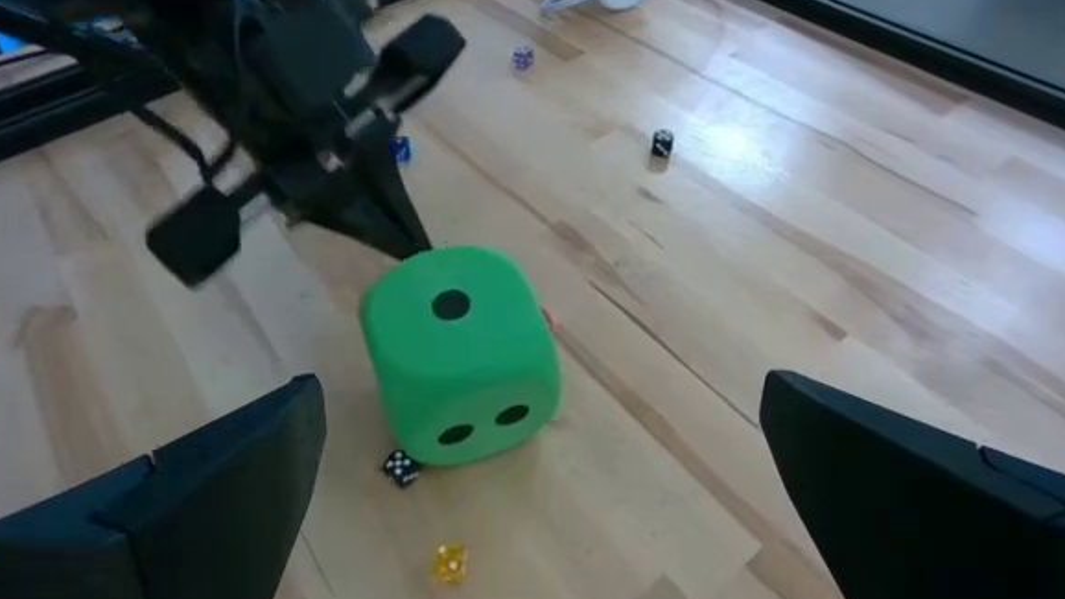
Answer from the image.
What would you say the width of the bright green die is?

About 7.4cm.

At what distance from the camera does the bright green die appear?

About 25.6cm.

